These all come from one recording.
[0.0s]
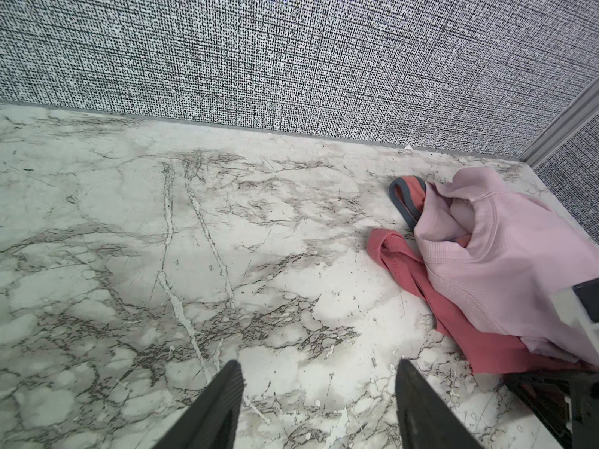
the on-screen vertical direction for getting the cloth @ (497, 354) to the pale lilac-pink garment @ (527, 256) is up
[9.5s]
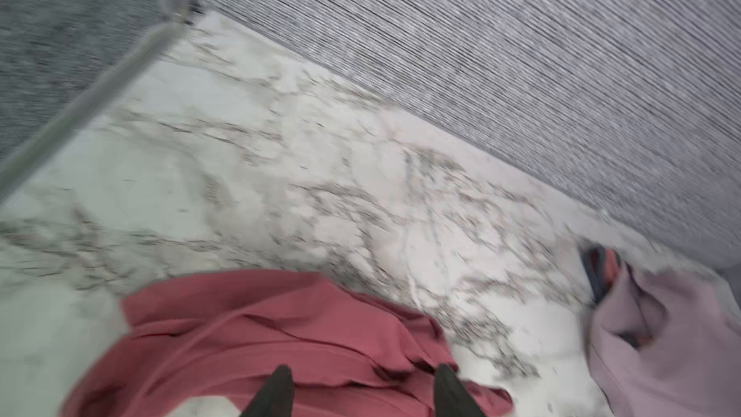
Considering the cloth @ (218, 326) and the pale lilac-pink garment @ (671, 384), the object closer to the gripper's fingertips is the cloth.
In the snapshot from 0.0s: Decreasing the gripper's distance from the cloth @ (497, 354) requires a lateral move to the right.
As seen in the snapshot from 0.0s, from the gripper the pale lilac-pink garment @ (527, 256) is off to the right.
